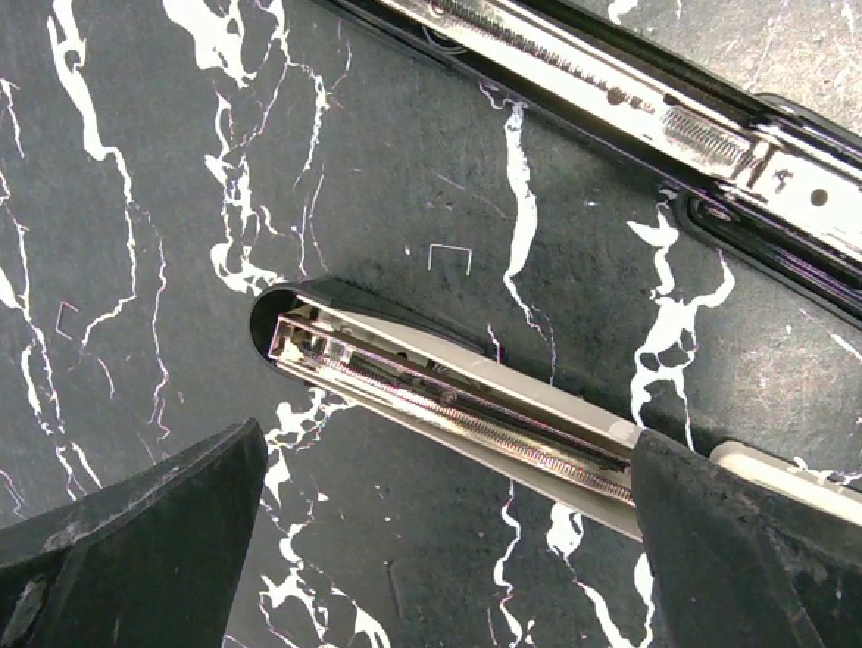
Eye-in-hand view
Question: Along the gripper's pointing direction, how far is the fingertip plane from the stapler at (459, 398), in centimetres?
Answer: The along-axis distance from the fingertips to the stapler at (459, 398) works out to 3.0 centimetres.

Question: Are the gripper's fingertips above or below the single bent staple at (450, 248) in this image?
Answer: In the image, the gripper's fingertips are below the single bent staple at (450, 248).

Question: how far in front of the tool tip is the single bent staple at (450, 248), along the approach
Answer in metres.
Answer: The approach depth from the fingertips to the single bent staple at (450, 248) is about 0.064 metres.

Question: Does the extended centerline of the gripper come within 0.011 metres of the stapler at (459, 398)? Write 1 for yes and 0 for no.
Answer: 0

